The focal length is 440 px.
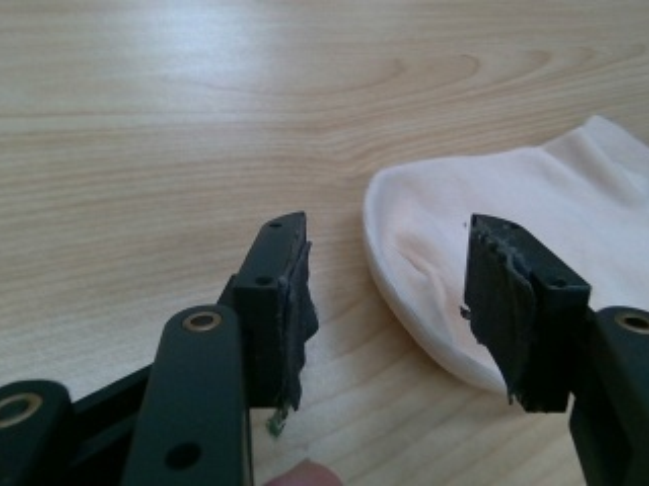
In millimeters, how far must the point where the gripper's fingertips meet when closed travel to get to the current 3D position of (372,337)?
20

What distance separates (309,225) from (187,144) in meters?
0.046

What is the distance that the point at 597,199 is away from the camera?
167mm

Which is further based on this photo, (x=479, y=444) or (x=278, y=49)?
(x=278, y=49)

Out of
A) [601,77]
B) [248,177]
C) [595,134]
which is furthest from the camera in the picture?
[601,77]

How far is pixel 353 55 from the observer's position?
0.599ft

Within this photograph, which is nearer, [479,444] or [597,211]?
[479,444]

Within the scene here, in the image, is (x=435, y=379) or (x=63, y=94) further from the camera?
(x=63, y=94)

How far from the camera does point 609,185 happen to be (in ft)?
0.557

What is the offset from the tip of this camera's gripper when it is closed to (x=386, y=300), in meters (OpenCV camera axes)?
(0.002, 0.009, 0.009)

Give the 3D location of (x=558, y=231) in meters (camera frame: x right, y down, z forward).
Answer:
(0.083, -0.004, 0.152)

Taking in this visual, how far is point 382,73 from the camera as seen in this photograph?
0.181 meters

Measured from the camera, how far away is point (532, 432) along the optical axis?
11.6cm

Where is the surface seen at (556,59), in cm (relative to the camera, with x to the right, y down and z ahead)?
(12.1, -9.5, 22.2)

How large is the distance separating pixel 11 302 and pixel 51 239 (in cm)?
1.8

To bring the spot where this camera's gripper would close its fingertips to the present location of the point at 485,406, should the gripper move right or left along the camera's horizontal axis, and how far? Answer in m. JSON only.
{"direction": "right", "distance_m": 0.029}

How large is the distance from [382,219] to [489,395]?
5.7 cm

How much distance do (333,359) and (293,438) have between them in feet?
0.071

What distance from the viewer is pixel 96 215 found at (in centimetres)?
12.1

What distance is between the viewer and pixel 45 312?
4.15 inches

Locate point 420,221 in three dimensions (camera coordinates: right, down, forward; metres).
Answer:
(0.029, -0.006, 0.132)

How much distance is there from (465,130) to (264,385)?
13.8 centimetres

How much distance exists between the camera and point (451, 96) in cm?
18.4

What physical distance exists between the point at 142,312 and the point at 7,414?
0.054 meters

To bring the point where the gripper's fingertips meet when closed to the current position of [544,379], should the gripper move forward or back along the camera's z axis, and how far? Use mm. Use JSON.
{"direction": "back", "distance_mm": 40}

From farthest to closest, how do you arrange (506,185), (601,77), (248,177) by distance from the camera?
1. (601,77)
2. (506,185)
3. (248,177)

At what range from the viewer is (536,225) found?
0.497ft
